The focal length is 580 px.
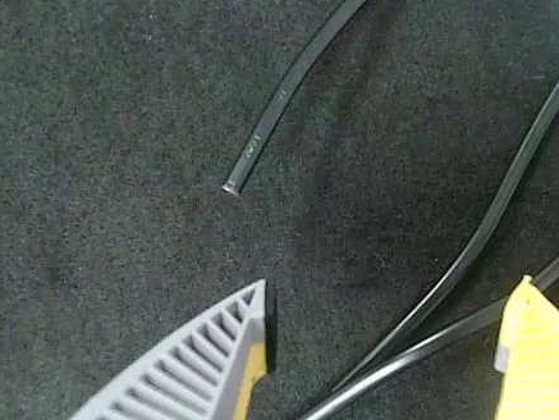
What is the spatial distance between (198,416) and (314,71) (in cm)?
12.3

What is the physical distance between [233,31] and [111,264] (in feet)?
0.270

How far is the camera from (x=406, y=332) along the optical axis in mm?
175

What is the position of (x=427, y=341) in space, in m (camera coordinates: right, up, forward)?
(0.045, -0.040, 0.174)

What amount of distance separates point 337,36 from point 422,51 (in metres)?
0.027

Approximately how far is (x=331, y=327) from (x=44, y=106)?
11.4 centimetres

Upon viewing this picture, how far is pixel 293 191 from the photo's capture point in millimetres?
181

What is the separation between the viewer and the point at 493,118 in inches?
7.03

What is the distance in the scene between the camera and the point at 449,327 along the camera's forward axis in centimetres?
17.5

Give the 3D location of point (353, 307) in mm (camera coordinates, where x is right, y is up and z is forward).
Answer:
(23, -30, 177)

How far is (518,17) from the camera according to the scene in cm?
18.0

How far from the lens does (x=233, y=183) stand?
17.9 cm

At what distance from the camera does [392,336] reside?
175 millimetres

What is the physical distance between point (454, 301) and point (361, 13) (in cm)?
9.4

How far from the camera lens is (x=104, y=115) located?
0.186 metres

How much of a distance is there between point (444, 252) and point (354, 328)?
3.6cm

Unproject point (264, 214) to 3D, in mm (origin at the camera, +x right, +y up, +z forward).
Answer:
(-5, -1, 181)

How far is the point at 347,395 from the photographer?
0.174 meters
